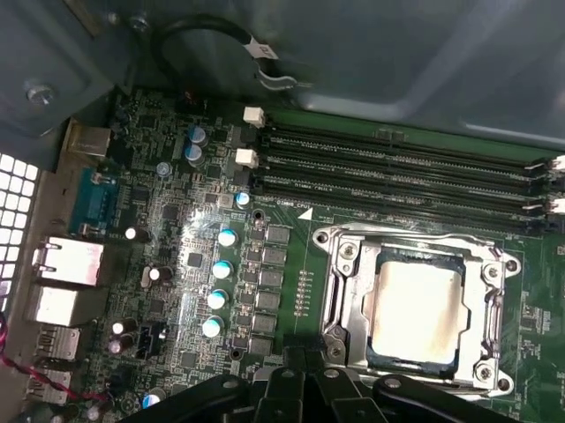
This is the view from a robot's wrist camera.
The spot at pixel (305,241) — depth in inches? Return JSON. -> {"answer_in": 6.8}
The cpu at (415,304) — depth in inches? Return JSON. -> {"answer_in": 6.4}
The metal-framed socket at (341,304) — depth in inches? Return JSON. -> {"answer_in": 6.5}
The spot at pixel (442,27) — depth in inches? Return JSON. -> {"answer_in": 4.5}
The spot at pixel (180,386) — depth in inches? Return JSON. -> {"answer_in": 6.4}
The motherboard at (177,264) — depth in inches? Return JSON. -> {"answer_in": 6.7}
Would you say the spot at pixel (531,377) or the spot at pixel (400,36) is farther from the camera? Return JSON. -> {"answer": "spot at pixel (531,377)"}
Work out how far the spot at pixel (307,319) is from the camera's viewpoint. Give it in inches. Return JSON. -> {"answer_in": 6.6}
